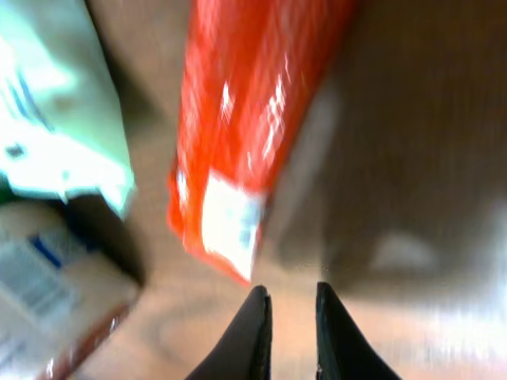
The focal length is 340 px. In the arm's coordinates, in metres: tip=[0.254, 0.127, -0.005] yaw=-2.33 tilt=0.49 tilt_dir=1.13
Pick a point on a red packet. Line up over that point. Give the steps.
Red packet: pixel (252, 116)
Going straight down, the gripper lands at: (302, 286)
Offset right in the picture ≈ -0.007 m
Offset up in the picture ≈ 0.057 m
Picture right, in the arm's axes = (cos(yaw), sin(yaw)) = (cos(-2.33), sin(-2.33)) = (-0.688, -0.725)
Picture up, in the arm's axes = (-sin(yaw), cos(yaw)) = (0.725, -0.688)
Move = offset right * picture right + offset up * picture up = -0.007 * (-0.688, -0.725) + 0.057 * (0.725, -0.688) = (0.046, -0.034) m
New position = tip + move = (0.254, 0.127) + (0.046, -0.034) = (0.300, 0.093) m
Distance to move = sqrt(0.046^2 + (-0.034)^2) = 0.057 m
Lined up already (within 0.02 m)? 0.057 >= 0.02, so no
